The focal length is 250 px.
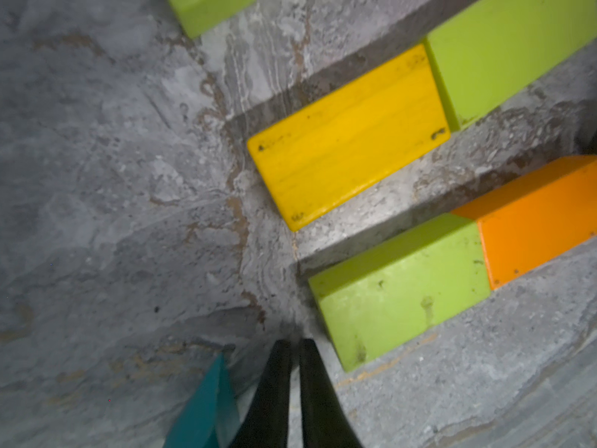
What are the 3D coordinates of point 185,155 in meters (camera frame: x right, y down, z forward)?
(-0.036, -0.020, 0.077)

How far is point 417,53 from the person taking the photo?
7.1 cm

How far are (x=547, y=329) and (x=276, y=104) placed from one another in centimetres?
15.8

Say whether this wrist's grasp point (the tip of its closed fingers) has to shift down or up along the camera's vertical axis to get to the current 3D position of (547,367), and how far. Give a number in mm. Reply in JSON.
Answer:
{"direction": "down", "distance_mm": 21}

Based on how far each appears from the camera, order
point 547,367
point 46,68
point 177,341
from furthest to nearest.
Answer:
point 547,367
point 177,341
point 46,68

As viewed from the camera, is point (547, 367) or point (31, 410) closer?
point (31, 410)

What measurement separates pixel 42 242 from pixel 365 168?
10.0cm

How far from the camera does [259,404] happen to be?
0.066 metres

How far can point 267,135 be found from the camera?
0.225 feet

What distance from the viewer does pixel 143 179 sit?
7.7cm

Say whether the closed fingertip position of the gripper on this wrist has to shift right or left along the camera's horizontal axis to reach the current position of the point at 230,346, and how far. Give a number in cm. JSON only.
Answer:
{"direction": "left", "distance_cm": 2.4}

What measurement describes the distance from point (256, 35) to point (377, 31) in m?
0.040

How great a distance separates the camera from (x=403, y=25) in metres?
0.081

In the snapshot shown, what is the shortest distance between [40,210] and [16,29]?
0.149ft

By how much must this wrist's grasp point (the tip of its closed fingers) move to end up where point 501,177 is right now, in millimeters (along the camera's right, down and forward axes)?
(82, -64, 3)

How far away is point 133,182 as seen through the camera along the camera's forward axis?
3.01 inches

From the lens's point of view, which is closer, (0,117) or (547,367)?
(0,117)

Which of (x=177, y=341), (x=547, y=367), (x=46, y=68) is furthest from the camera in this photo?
(x=547, y=367)

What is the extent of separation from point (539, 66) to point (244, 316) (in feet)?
0.413

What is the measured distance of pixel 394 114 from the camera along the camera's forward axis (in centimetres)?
7.4

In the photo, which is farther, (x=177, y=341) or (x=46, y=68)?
(x=177, y=341)

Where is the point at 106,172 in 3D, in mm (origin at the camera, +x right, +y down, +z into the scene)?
(-58, -15, 74)

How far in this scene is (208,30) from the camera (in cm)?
7.0

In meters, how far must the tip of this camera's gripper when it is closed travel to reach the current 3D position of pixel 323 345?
0.012

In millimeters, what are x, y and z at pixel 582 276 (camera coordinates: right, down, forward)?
(134, 23, 121)

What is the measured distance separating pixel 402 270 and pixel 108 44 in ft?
0.356

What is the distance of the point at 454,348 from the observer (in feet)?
0.379
